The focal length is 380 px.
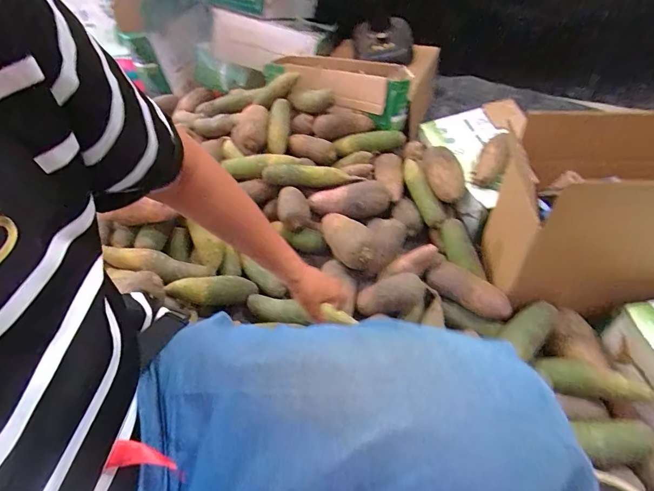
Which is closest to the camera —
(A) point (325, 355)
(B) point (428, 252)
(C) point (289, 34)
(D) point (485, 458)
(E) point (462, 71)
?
(D) point (485, 458)

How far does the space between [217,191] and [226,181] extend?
0.056ft

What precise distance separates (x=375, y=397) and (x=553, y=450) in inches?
3.62

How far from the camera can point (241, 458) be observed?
275mm

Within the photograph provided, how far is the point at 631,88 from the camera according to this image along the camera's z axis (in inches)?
45.31

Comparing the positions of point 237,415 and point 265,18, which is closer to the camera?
point 237,415

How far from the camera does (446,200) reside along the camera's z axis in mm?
865

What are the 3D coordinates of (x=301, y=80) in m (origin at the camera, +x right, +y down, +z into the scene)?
(-0.073, -0.468, 1.075)

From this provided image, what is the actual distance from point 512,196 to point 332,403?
695mm

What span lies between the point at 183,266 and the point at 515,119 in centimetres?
87.8

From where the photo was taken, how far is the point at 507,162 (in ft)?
2.506

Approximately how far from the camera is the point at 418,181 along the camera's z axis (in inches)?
35.85

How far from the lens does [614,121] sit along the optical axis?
0.611 m

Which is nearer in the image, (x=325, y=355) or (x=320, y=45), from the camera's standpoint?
(x=325, y=355)

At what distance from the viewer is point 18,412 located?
0.638ft

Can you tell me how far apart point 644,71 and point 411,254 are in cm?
98.0

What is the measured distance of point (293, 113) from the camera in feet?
3.558

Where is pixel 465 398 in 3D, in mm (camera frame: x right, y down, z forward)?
(69, 76, 188)

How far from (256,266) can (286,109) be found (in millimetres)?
500

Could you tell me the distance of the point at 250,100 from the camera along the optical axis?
1159mm

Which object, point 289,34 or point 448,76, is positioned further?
point 448,76

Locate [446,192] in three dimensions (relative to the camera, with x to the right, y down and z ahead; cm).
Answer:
(26.9, -11.8, 84.9)

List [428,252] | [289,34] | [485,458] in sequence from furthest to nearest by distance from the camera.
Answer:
[289,34], [428,252], [485,458]
